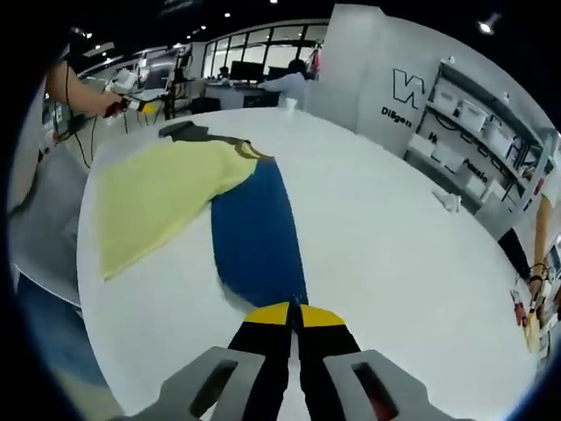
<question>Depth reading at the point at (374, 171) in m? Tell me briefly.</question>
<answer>Roughly 0.56 meters.</answer>
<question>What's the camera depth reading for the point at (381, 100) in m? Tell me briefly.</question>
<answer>1.90 meters from the camera.</answer>
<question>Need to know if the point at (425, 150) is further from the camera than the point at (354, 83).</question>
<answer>no</answer>
